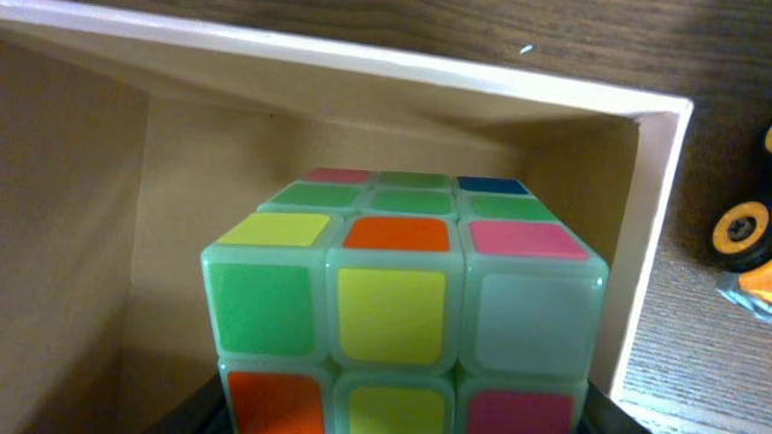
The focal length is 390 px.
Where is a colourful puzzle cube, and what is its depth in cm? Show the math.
Position in the image: (387, 403)
Endpoints: (334, 402), (454, 402)
Apparent size = 454 - 334 = 120 px
Real size ≈ 1.9 cm
Depth = focal length × real size / apparent size = 390 × 1.9 / 120 = 6.2 cm
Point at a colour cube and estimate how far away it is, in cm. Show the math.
Position in the image: (408, 281)
Endpoints: (209, 300), (602, 300)
Apparent size = 602 - 209 = 393 px
Real size ≈ 5.7 cm
Depth = focal length × real size / apparent size = 390 × 5.7 / 393 = 5.7 cm
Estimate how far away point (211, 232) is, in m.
0.193
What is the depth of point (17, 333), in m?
0.141
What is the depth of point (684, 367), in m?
0.176
